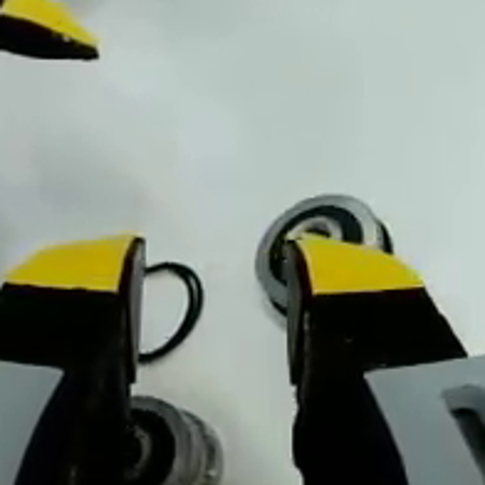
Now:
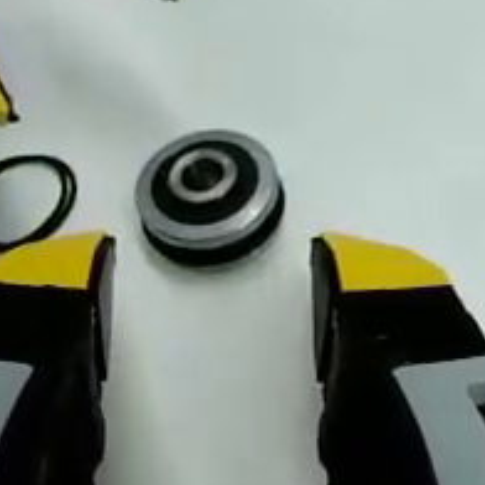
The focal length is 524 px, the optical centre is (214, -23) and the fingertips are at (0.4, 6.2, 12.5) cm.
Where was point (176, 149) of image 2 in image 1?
[284, 223]
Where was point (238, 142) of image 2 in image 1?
[336, 203]
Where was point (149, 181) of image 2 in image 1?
[266, 257]
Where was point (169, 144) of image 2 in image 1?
[276, 221]
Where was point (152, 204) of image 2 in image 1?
[270, 276]
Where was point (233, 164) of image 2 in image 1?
[337, 225]
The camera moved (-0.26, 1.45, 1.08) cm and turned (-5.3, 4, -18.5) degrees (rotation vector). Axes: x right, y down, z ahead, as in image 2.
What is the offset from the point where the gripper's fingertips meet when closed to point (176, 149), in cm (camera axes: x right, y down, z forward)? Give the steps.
Same point in image 1: (284, 223)
Lens distortion: too large to triangulate
Depth ≈ 15.5 cm
Right of the camera ≈ -1.2 cm
Down from the camera ≈ 5.3 cm
From the fingertips = (right, down, depth) - fingertips = (-1.2, 5.3, 15.5) - (0.4, 6.2, 12.5) = (-1.6, -0.9, 3.0) cm
Would closing now pinch that exact spot? no
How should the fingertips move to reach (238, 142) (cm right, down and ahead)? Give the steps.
Same point in image 1: (336, 203)
Lens distortion: too large to triangulate
Depth ≈ 15.3 cm
Right of the camera ≈ 0.7 cm
Down from the camera ≈ 5.0 cm
From the fingertips = (right, down, depth) - fingertips = (0.7, 5.0, 15.3) - (0.4, 6.2, 12.5) = (0.3, -1.2, 2.8) cm
Would closing now pinch that exact spot? no
